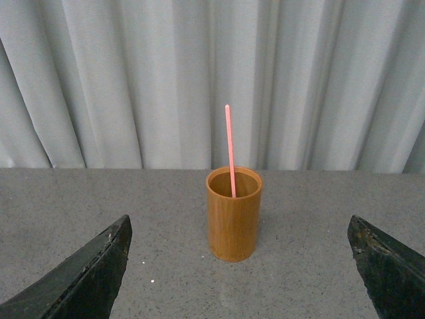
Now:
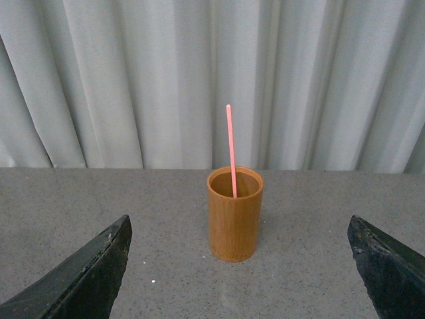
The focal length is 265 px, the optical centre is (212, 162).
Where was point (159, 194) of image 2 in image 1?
[158, 194]
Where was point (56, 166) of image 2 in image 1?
[55, 166]
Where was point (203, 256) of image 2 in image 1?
[202, 256]
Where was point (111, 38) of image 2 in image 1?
[110, 39]
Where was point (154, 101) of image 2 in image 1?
[153, 101]
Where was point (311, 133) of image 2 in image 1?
[309, 133]
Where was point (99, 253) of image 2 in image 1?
on the gripper
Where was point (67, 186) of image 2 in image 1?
[66, 186]
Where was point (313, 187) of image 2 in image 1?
[311, 187]
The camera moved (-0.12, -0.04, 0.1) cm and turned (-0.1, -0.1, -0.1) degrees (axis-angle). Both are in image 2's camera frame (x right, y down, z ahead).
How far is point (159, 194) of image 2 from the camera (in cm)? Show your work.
Match in image 1: (158, 194)
Lens distortion: small
With the camera's turn undone = (158, 194) rotated by (0.1, 0.1, 0.1) degrees = (158, 193)
Parallax in x = 158 - 159 = -1 px, too small to triangulate
Estimated depth ≈ 56.6 cm
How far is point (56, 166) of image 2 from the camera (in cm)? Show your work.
Match in image 1: (55, 166)
Lens distortion: small
With the camera's turn undone = (55, 166) rotated by (0.1, 0.1, 0.1) degrees = (56, 165)
Parallax in y = 165 - 166 = -1 px, too small to triangulate
Estimated depth ≈ 65.9 cm
